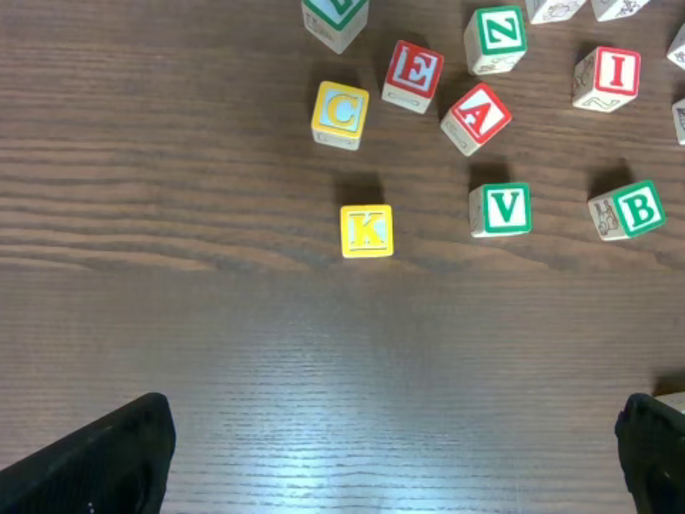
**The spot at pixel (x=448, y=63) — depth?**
12.1in

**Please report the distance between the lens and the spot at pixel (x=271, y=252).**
12.0in

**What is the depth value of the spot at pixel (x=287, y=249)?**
12.0in

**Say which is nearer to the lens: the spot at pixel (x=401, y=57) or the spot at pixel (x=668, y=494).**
The spot at pixel (x=668, y=494)

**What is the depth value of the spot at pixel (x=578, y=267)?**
11.9in

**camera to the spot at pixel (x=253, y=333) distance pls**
11.9in

